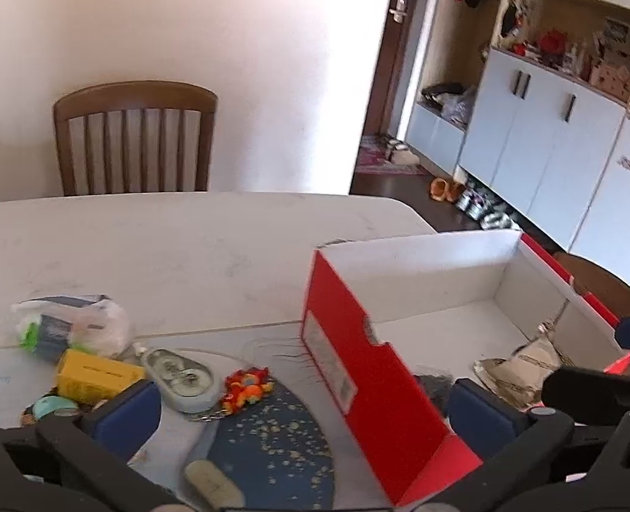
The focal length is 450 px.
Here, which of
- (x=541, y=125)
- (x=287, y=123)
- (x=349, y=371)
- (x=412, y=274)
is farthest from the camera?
(x=541, y=125)

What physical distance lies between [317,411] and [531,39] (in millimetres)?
2819

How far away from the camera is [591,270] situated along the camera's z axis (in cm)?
67.2

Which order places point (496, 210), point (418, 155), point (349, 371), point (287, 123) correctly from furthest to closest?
point (418, 155) → point (496, 210) → point (287, 123) → point (349, 371)

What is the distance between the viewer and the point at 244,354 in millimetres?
432

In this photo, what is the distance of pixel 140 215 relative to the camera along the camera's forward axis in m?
0.606

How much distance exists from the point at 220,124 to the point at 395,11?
2.243m

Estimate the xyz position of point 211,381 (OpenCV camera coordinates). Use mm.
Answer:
(-89, 108, 372)

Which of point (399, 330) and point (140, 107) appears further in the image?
point (140, 107)

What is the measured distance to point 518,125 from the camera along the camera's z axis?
226.2cm

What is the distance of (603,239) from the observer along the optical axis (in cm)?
182.0

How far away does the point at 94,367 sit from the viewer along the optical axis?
330 millimetres

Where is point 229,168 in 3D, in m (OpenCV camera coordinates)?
(-0.273, -0.282, 1.416)

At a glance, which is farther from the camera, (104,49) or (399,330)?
(104,49)

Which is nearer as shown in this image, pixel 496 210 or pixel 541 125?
pixel 541 125

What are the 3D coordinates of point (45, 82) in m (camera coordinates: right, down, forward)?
(-0.751, -0.495, 1.029)

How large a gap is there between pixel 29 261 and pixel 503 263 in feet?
1.960

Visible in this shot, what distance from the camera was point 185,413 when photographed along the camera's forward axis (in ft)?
1.167

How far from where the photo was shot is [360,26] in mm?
1281

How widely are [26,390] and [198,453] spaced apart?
0.570 feet

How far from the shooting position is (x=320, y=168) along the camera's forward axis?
5.071 ft

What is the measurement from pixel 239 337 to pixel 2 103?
111.3cm

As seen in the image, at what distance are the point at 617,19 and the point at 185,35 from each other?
224.9 centimetres
